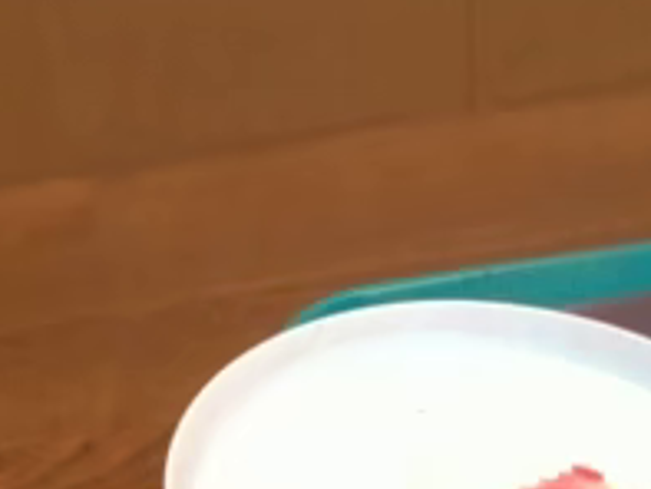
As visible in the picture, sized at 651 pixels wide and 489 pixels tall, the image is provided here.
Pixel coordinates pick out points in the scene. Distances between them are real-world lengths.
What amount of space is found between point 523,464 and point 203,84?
0.34 m

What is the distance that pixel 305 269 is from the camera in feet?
1.61

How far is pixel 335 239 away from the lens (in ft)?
1.68

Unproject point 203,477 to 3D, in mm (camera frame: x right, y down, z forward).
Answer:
(-37, 70, 317)

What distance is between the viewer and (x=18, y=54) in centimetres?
58.5

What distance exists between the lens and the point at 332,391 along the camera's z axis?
36.5cm

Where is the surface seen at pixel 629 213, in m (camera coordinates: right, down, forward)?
(0.135, -0.014, 0.507)

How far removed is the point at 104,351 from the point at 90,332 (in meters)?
0.02

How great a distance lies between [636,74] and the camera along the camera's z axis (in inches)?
25.52

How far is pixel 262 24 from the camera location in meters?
0.60

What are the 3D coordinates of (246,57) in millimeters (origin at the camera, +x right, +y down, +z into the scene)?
(-46, -104, 607)

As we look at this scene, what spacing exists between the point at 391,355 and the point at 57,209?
26.5 centimetres

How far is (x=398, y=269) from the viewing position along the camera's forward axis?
48.2 centimetres

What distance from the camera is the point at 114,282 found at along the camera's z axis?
498 mm

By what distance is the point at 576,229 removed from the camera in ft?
1.64

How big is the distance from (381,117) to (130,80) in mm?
146

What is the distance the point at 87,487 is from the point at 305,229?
0.20 metres

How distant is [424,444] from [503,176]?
0.23 meters
